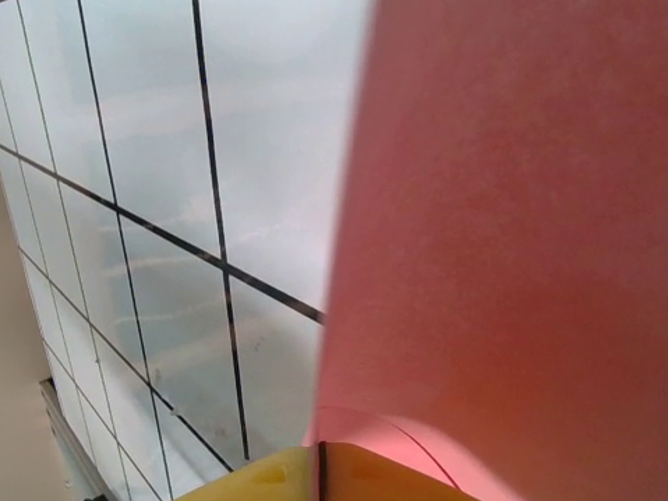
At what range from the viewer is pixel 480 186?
9.7 centimetres

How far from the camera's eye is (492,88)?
0.09 metres

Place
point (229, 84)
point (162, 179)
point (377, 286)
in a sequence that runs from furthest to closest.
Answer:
point (162, 179)
point (229, 84)
point (377, 286)

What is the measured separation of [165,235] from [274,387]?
80 millimetres

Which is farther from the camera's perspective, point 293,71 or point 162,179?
point 162,179

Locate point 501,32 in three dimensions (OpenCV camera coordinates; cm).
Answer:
(2.5, -3.3, 8.6)

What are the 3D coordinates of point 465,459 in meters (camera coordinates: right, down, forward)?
(0.028, 0.045, 0.117)

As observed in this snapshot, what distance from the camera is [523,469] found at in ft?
0.35

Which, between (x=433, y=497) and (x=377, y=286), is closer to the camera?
(x=433, y=497)

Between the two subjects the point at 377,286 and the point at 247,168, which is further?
the point at 247,168

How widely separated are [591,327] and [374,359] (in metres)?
0.06

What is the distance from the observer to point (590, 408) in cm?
9.1

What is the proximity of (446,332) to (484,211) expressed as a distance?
0.092 feet

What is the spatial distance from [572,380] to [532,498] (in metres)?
0.03

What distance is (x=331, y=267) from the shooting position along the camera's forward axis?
0.456 feet

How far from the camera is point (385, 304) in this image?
125 mm

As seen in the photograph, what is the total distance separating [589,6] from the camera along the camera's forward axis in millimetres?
76

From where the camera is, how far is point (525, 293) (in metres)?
0.10

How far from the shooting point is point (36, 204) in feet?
1.30

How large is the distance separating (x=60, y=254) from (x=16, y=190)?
11.0cm

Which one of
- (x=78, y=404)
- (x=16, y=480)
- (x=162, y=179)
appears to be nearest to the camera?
(x=162, y=179)

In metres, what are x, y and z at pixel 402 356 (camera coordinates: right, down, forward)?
(0.015, 0.024, 0.125)

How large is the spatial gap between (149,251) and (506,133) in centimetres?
18.5
